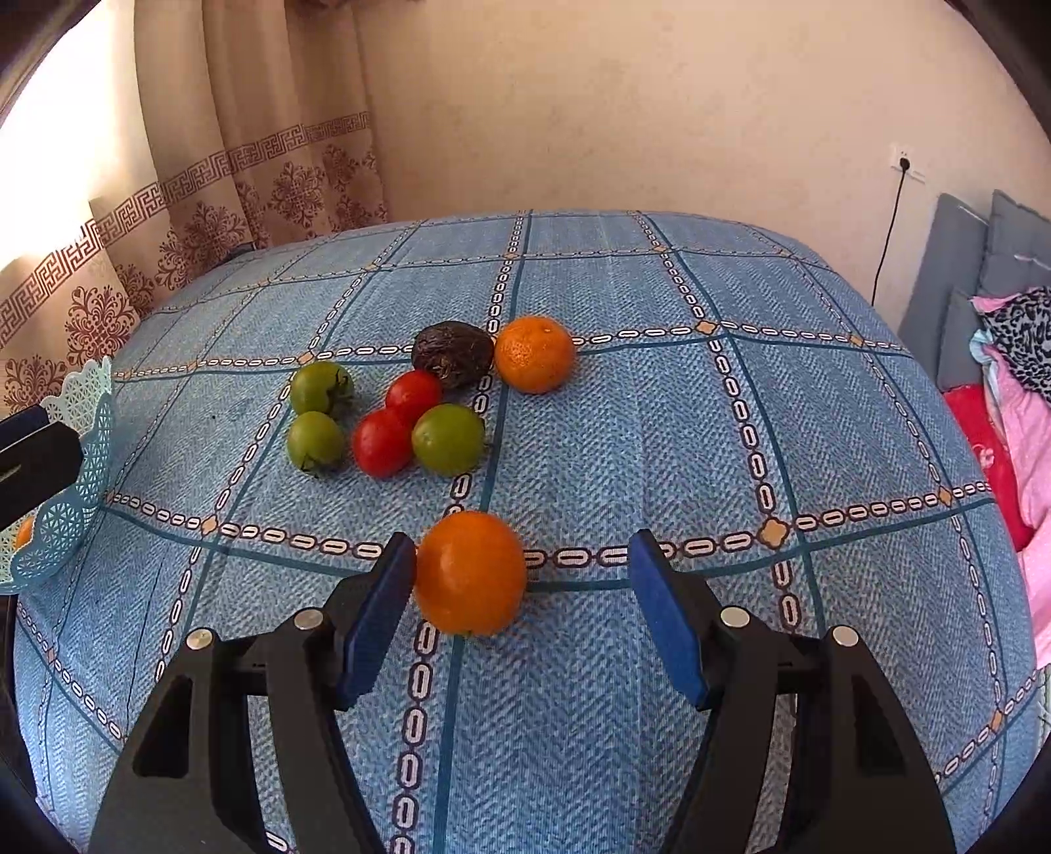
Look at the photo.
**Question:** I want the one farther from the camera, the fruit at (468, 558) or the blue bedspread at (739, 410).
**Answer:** I'd go with the blue bedspread.

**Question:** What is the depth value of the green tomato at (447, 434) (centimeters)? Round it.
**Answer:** It's 15 cm away.

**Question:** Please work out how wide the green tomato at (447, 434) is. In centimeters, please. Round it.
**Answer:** Something like 3 cm.

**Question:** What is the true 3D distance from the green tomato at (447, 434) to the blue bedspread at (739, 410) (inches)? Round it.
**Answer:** Approximately 5 in.

